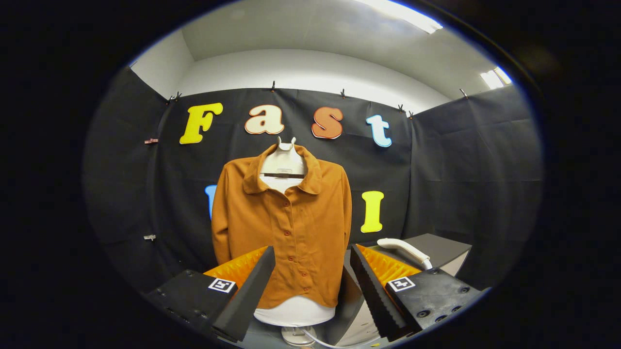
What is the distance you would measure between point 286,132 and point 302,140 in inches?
4.22

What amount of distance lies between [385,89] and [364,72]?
302mm

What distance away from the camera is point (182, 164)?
2.247ft

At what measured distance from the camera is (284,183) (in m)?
0.434

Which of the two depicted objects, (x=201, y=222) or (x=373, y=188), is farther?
(x=373, y=188)

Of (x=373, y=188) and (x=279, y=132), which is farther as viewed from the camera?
(x=373, y=188)

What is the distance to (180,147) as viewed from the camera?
0.680 metres

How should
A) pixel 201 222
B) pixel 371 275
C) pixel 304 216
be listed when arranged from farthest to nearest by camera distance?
pixel 201 222
pixel 304 216
pixel 371 275

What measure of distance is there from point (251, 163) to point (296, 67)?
117.0cm

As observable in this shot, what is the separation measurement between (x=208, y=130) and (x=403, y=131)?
147.7 cm

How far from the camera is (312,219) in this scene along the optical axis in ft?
1.446

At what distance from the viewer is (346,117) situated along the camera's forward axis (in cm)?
98.9

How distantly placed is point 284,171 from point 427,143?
125.9 centimetres

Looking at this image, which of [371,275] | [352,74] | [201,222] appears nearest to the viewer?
[371,275]

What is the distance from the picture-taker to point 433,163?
1.008 metres

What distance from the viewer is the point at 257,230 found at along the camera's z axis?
0.400 m

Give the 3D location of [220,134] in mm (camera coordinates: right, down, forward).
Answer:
(-536, -309, 761)

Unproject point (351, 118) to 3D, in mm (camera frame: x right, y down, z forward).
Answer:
(257, -494, 998)

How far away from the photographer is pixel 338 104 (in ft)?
3.239

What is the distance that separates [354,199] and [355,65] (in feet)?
5.077

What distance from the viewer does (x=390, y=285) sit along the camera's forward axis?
6.2 centimetres

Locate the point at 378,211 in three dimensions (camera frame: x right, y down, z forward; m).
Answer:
(0.441, 0.242, 1.017)
